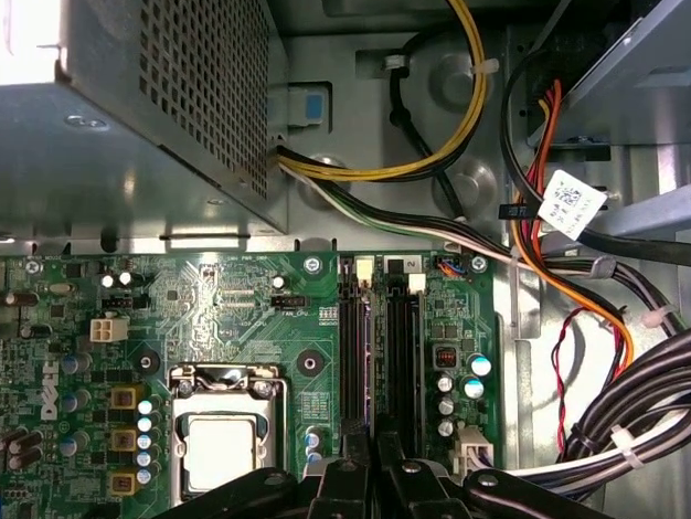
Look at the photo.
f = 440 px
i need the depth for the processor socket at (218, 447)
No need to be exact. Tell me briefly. Depth: 19 centimetres.
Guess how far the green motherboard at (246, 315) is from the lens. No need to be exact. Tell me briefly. About 20 centimetres.
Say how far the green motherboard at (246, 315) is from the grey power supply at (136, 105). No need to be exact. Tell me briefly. approx 13 centimetres
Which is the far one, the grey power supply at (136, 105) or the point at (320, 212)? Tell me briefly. I think the point at (320, 212).
